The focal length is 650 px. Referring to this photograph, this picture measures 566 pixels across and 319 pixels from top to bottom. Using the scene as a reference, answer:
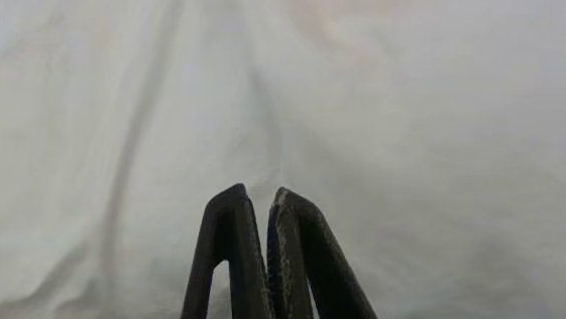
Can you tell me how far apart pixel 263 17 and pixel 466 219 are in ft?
0.49

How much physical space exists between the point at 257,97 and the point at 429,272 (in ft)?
0.52

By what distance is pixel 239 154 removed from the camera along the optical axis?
0.44 metres

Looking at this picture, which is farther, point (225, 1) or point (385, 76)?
point (225, 1)

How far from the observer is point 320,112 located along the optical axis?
1.139 ft

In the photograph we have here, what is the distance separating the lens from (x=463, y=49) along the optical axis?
332 mm

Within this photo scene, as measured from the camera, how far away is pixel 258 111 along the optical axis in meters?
0.43

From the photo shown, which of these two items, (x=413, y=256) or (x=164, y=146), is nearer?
(x=413, y=256)

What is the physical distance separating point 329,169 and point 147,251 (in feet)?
0.56

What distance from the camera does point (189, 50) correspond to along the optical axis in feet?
1.48

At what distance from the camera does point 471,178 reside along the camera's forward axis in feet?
1.08

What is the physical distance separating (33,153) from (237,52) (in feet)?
0.57

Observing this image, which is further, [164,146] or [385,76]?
[164,146]

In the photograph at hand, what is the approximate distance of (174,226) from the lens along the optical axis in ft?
1.48

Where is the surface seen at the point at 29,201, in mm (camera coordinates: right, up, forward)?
(-191, -31, 474)

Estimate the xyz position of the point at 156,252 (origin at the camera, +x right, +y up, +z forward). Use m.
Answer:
(-0.091, -0.067, 0.458)

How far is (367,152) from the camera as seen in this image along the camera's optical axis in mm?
341

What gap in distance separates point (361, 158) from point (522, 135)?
7.6 cm

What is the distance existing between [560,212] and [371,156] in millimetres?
92

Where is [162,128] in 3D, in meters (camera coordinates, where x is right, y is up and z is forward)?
(-0.084, 0.021, 0.448)

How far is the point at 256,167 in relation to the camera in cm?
44.0
